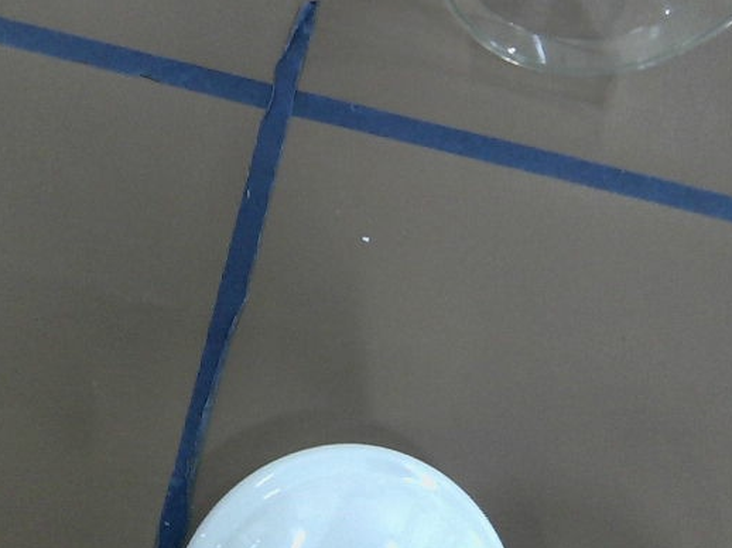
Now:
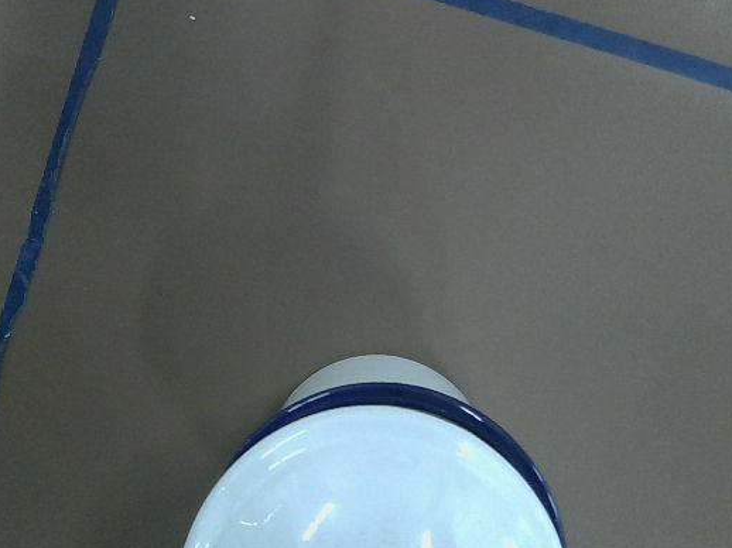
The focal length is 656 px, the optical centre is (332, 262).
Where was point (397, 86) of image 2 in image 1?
[622, 306]
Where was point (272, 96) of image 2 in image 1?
[471, 330]
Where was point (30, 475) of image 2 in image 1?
out of view
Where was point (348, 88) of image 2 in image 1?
[563, 312]
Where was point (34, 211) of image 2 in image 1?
[160, 519]
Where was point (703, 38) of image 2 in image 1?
out of view
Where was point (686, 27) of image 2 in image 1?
out of view
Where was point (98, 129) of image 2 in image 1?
[244, 392]
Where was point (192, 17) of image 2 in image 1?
[359, 236]
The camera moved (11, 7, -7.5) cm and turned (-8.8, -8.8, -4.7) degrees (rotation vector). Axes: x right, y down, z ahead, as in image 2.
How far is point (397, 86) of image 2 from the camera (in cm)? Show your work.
Match in image 1: (622, 306)
Lens distortion: small
With the camera's turn undone = (622, 306) rotated by (8.8, 8.8, 4.7) degrees = (751, 234)
Parallax in x = 751 - 397 = 354 px
Pixels from centre = 751 - 332 = 419 px
Depth = (focal length * move right - pixels from centre * move ahead) / parallax = (656 * 11 - 419 * (-7.5)) / 354 = (7216 - (-3142.5)) / 354 = 10358.5 / 354 = 29.3 cm
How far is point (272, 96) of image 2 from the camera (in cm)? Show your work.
Match in image 1: (471, 330)
Lens distortion: small
With the camera's turn undone = (471, 330) rotated by (8.8, 8.8, 4.7) degrees = (577, 246)
Parallax in x = 577 - 272 = 305 px
Pixels from centre = 577 - 332 = 245 px
Depth = (focal length * move right - pixels from centre * move ahead) / parallax = (656 * 11 - 245 * (-7.5)) / 305 = (7216 - (-1837.5)) / 305 = 9053.5 / 305 = 29.7 cm
